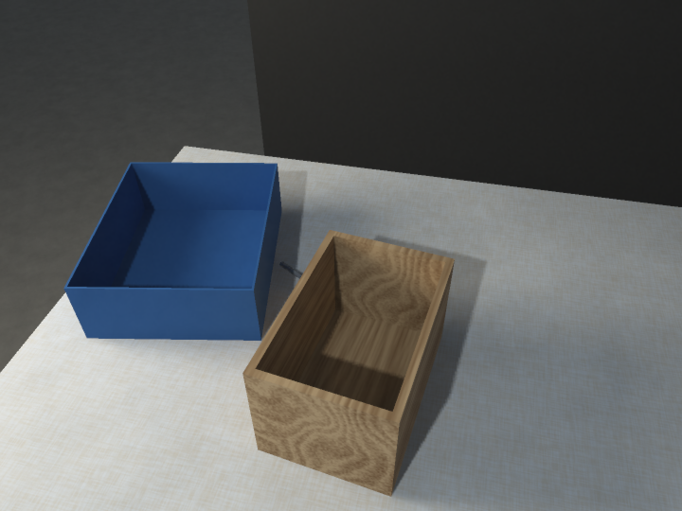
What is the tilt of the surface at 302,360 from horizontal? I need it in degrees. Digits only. 90
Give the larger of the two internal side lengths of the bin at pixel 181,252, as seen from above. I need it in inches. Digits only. 7
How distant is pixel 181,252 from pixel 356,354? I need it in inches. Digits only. 9
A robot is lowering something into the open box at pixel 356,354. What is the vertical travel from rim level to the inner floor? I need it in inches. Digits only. 4
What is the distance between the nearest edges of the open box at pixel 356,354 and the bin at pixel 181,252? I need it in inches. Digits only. 2
